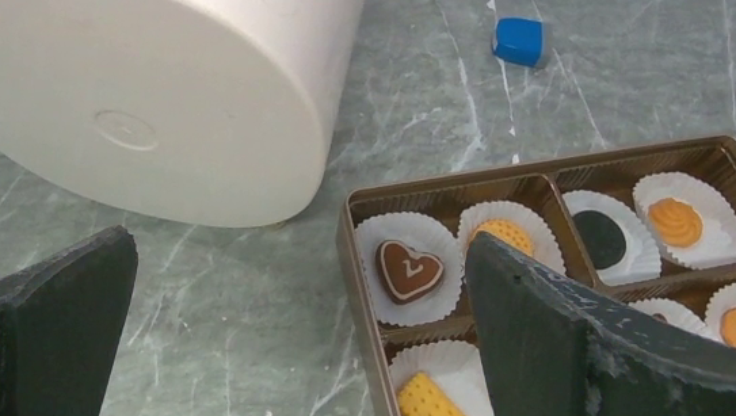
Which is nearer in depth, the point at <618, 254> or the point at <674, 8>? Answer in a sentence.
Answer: It looks like the point at <618, 254> is nearer.
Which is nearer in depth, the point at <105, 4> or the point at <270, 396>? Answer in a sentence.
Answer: It looks like the point at <105, 4> is nearer.
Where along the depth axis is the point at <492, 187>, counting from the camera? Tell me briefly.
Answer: Estimated at 44.2 cm.
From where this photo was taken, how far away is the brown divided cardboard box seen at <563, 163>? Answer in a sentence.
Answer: The camera is 44.4 cm from the brown divided cardboard box seen at <563, 163>.
